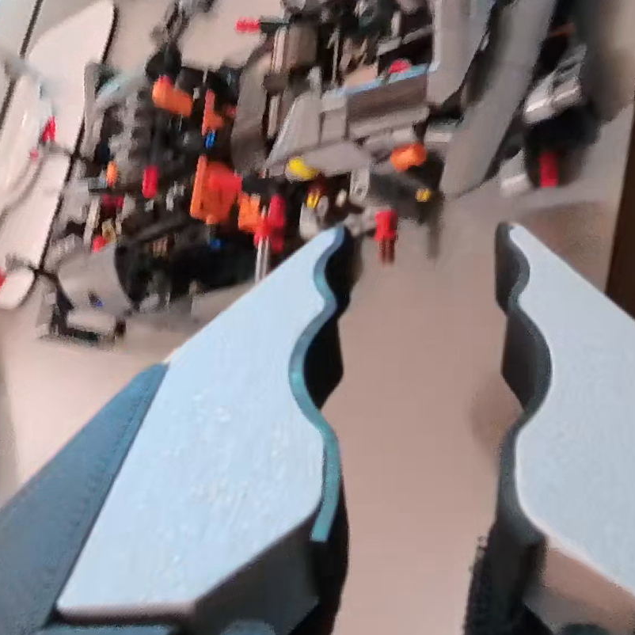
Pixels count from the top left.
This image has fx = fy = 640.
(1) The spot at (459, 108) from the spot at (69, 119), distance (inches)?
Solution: 15.0
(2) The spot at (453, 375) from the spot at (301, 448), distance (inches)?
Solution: 4.2
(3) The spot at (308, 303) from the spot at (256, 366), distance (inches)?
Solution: 0.7
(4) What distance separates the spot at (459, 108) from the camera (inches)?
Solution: 6.3
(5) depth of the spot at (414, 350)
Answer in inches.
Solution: 7.6
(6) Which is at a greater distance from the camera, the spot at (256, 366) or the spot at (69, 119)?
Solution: spot at (69, 119)
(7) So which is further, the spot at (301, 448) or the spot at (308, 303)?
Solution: spot at (308, 303)
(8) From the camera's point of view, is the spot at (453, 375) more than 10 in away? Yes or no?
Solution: No
